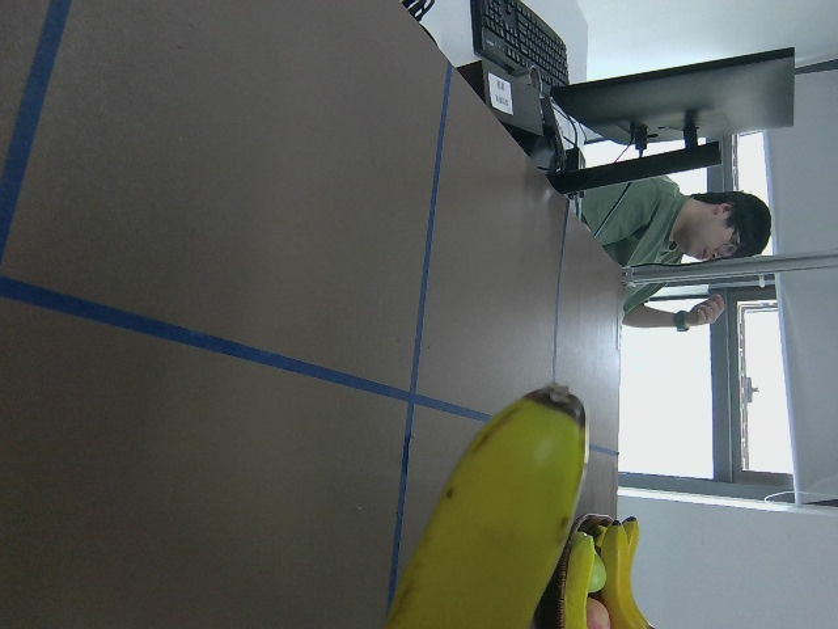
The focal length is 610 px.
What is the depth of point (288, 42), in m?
0.49
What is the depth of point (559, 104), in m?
0.95
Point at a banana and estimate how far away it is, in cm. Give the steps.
Location: (478, 570)
Edge pixels: (442, 492), (562, 546)
Size in pixels = √((562 - 442)² + (546 - 492)²) = 132 px
Physical size ≈ 3.4 cm
Distance = focal length · physical size / size in pixels = 610 · 3.4 / 132 = 15.7 cm
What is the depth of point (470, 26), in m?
1.00
